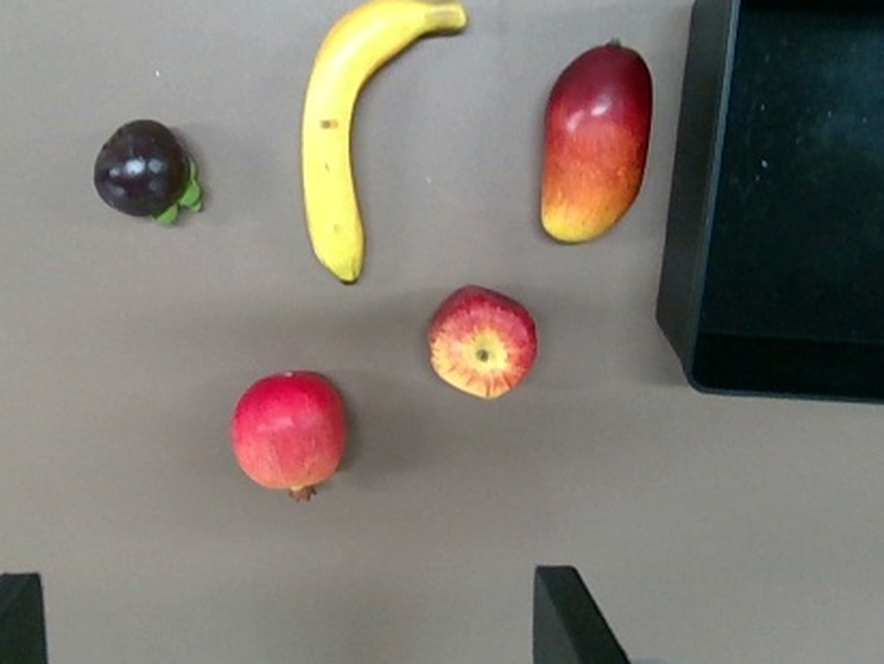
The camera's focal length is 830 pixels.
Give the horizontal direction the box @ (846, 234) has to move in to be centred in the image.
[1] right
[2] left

[2]

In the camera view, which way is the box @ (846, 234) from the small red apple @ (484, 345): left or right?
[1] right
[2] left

[1]

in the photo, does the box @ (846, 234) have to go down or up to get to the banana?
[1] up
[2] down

[1]

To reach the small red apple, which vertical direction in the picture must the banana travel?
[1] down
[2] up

[1]

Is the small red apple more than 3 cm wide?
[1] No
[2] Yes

[2]

